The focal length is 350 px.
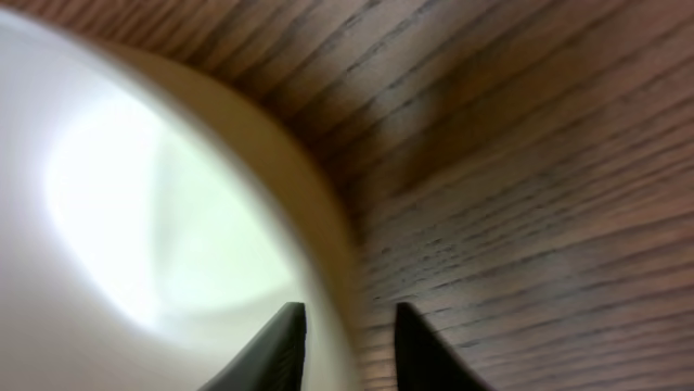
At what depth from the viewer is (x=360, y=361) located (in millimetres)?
156

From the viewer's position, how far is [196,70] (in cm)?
12.4

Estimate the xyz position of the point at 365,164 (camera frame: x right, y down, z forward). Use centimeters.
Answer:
(0.8, -1.0, 12.2)

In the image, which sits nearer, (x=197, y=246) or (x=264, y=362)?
(x=264, y=362)

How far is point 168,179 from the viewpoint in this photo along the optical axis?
0.431 feet

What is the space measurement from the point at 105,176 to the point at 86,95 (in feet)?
0.102

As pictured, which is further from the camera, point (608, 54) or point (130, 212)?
point (130, 212)

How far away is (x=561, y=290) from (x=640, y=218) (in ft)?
0.111

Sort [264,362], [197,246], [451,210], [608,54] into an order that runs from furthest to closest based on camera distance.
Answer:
1. [197,246]
2. [451,210]
3. [608,54]
4. [264,362]

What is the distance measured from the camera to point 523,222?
0.117 meters

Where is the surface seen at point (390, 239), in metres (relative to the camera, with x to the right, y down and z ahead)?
(0.017, 0.017, 0.131)

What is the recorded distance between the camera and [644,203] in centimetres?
10.6

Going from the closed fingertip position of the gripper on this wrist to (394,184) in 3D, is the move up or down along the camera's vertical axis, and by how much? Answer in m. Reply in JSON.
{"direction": "up", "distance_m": 0.038}

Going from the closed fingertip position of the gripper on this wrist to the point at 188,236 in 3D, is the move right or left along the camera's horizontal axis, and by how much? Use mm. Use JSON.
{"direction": "left", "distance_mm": 62}

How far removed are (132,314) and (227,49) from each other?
0.417ft

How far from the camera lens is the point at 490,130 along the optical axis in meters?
0.109

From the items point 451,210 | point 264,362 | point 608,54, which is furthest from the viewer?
point 451,210

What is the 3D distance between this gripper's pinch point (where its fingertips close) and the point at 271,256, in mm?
51

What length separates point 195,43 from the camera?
0.121 meters

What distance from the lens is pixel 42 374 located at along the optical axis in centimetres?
15.5

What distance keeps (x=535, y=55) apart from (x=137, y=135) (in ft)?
0.437

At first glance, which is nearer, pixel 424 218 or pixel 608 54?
pixel 608 54

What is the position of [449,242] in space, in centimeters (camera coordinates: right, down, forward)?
(3.8, 1.7, 12.6)

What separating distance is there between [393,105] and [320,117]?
0.98 inches

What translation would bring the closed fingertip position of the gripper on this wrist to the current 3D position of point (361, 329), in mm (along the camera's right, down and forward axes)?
(8, 23, 54)

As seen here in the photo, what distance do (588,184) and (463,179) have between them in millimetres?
37

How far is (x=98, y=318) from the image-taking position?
15.9 centimetres
